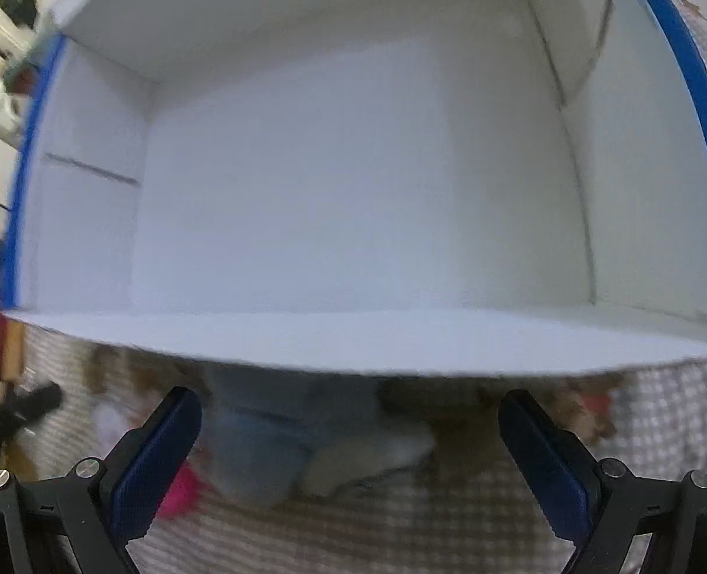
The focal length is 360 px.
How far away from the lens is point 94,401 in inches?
8.43

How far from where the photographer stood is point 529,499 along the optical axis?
0.12 meters

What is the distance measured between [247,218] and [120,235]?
12.8 centimetres

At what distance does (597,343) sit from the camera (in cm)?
7.1

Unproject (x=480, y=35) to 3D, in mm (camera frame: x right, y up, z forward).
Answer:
(77, 152, 170)

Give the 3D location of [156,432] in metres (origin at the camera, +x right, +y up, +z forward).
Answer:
(-0.052, -0.039, 0.080)

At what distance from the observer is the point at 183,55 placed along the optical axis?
0.24m

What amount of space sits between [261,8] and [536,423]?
0.945 ft

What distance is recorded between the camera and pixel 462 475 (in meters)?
0.13

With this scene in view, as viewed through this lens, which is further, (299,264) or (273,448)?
(299,264)

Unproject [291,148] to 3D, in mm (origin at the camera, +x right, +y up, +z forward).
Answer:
(-38, 86, 209)

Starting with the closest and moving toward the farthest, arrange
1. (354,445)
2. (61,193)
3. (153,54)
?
(354,445), (61,193), (153,54)

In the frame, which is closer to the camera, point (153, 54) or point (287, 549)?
point (287, 549)

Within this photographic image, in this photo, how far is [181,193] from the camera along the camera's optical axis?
241 millimetres

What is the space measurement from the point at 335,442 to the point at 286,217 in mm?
131

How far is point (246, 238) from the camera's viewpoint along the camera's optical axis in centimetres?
21.6

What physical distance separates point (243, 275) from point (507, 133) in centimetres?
17.3

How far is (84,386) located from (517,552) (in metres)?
0.33

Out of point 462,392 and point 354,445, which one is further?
point 462,392

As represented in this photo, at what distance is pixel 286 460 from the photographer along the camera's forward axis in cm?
13.6

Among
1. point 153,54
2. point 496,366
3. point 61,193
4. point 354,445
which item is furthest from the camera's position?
point 153,54

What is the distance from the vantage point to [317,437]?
0.444ft

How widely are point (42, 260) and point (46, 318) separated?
6.2 centimetres
